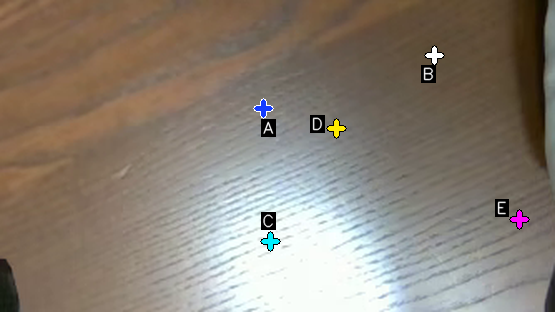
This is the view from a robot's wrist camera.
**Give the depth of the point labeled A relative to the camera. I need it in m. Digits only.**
0.272

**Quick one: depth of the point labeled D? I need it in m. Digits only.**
0.272

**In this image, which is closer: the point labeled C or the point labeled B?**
point labeled B

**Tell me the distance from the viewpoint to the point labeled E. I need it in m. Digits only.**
0.279

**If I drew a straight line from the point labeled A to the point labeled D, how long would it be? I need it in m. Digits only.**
0.038

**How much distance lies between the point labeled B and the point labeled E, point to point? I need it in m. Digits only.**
0.097

